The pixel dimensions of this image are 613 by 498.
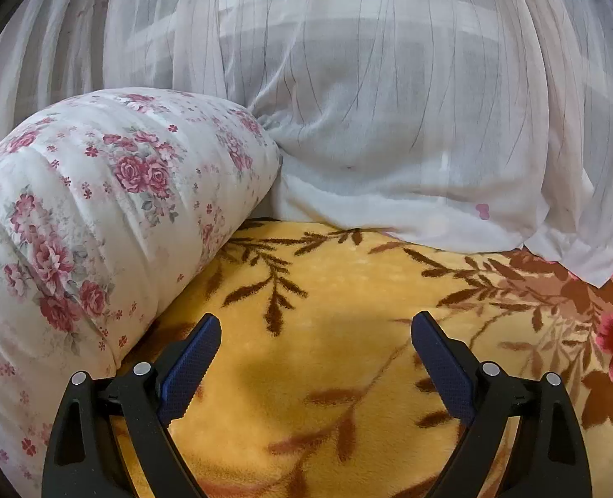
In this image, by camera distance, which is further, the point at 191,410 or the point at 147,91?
the point at 147,91

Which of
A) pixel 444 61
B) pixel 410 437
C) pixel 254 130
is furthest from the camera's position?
pixel 254 130

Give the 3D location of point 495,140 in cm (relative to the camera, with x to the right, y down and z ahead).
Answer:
(31.4, -18.3, 31.3)

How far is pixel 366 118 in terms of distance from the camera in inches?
15.05

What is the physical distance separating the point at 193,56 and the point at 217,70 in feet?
0.23

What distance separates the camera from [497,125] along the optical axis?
299 millimetres

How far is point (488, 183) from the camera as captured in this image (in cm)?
35.0

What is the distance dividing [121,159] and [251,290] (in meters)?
0.21

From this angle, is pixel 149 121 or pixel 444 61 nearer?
pixel 149 121

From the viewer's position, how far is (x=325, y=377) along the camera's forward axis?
201 millimetres

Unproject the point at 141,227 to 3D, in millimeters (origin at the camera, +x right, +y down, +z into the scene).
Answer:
(-126, -16, 165)

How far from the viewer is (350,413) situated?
0.554 ft

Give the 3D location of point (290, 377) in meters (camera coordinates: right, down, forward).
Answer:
(-0.015, 0.111, 0.202)

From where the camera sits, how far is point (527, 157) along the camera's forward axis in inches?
11.11

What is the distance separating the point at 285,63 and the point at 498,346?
51.9 cm

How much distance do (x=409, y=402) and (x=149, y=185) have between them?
0.28 m

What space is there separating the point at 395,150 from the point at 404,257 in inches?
7.19

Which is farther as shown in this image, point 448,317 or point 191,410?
point 448,317

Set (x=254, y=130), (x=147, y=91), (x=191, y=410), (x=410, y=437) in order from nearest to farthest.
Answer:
(x=410, y=437) < (x=191, y=410) < (x=147, y=91) < (x=254, y=130)

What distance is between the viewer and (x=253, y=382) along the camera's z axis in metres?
0.19

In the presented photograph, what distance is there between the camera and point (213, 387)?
187mm

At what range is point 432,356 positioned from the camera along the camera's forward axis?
8.7 cm

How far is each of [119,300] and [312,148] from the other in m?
0.41
